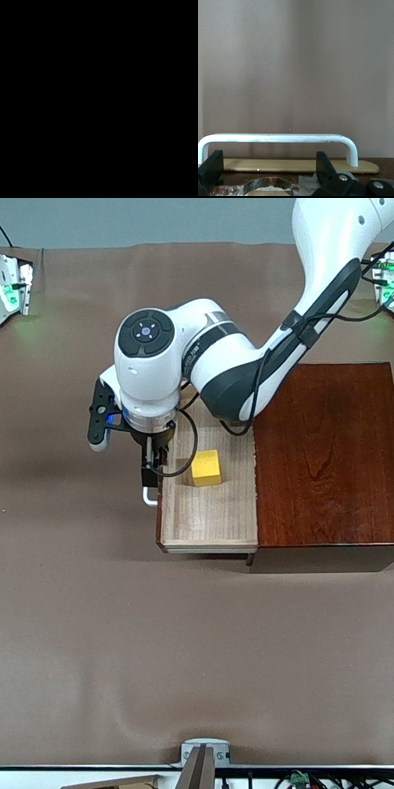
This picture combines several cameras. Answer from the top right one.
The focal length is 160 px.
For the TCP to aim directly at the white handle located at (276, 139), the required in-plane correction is 0.3 in to the right and 0.9 in up.
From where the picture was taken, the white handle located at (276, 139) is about 6.1 in away.
